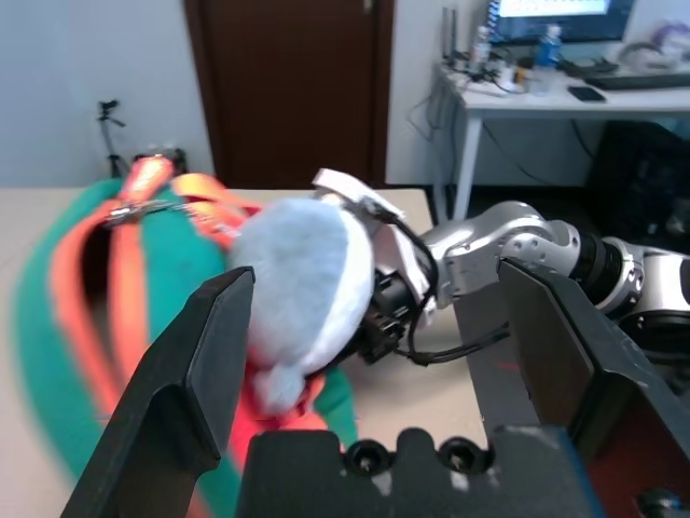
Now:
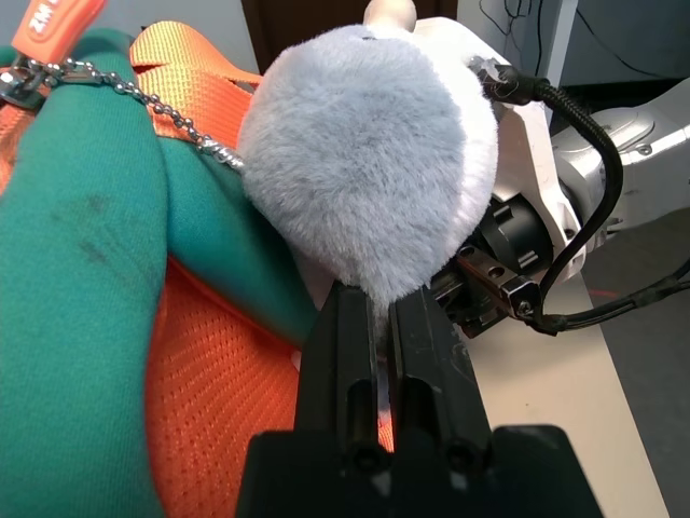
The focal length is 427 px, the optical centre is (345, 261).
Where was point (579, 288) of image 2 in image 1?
[455, 340]
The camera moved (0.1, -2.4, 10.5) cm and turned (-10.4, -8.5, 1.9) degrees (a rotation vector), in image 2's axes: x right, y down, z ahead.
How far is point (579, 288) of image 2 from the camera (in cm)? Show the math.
In image 1: (455, 340)
Lens distortion: small
With the camera's turn undone = (455, 340) rotated by (10.4, 8.5, -1.9) degrees = (525, 259)
Disparity in x = 525 - 579 = -54 px
Pixels from centre = 525 - 345 = 180 px
Depth = (focal length * move right - pixels from centre * move ahead) / disparity = (427 * 0.1 - 180 * 10.5) / (-54) = (42.7 - 1890) / (-54) = -1847.3 / (-54) = 34.2 cm
